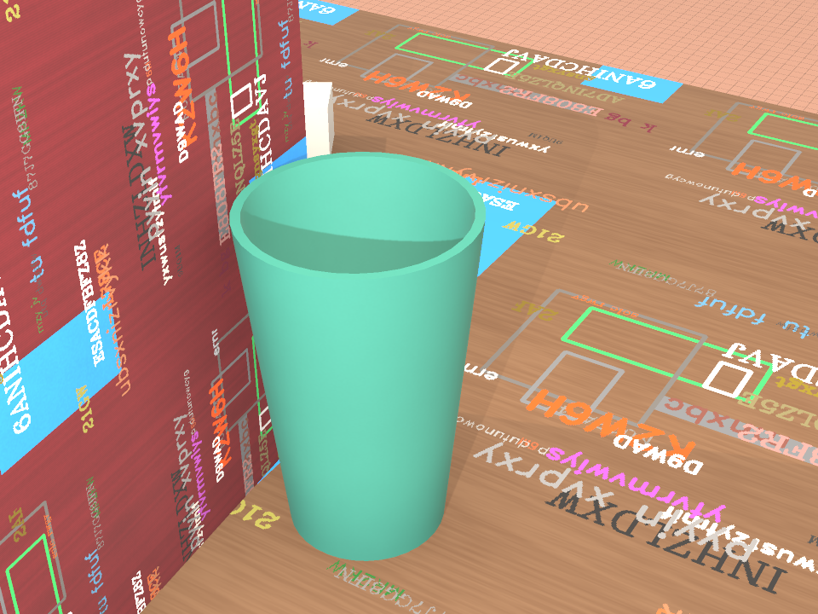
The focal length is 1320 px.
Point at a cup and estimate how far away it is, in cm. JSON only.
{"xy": [361, 338], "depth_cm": 35.6}
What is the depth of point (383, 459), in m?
0.387
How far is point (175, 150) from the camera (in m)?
0.352
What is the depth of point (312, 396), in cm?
37.4
